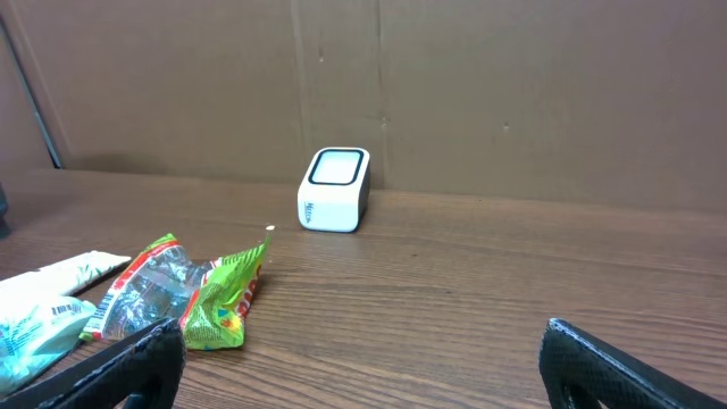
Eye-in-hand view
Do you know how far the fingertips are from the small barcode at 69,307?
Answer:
380 mm
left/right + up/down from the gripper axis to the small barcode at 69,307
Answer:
278 mm left, 164 mm down
